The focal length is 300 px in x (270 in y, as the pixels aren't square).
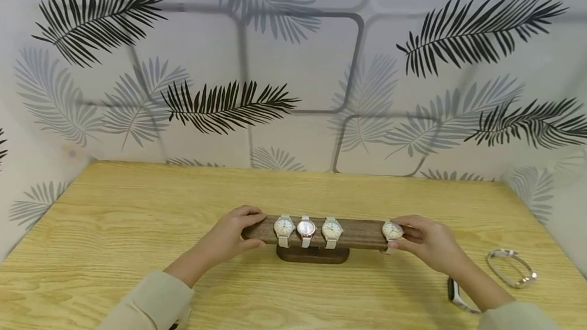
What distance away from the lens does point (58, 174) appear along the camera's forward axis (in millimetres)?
613

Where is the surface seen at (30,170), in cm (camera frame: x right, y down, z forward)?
(-49.2, 1.1, 54.4)

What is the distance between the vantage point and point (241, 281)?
0.504 meters

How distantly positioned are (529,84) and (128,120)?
75.4cm

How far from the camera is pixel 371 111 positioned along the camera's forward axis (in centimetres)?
59.5

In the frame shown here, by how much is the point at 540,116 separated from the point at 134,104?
2.543 feet

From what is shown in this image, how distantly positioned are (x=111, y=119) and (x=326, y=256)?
53.4cm

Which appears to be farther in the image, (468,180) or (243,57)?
(468,180)

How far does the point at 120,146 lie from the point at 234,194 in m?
0.297

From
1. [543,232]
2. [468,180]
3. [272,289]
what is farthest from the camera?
[468,180]

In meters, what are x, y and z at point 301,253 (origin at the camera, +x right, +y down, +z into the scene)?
(0.013, 0.169, 0.526)

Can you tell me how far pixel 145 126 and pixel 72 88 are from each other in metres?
0.151

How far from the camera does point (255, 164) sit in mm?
719

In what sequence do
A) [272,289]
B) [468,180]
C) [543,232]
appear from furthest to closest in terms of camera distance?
[468,180] > [543,232] > [272,289]

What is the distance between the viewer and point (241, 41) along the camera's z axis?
0.496 m

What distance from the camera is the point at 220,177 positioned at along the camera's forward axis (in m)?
0.691

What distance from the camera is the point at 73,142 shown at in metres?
0.649

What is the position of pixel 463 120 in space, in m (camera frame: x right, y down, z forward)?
(0.317, -0.092, 0.583)

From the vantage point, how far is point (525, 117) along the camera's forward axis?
0.580 m

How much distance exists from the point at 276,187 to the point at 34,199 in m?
0.476

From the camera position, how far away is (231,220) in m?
0.438

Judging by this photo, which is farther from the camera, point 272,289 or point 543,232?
point 543,232

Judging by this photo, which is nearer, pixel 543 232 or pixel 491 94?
pixel 491 94
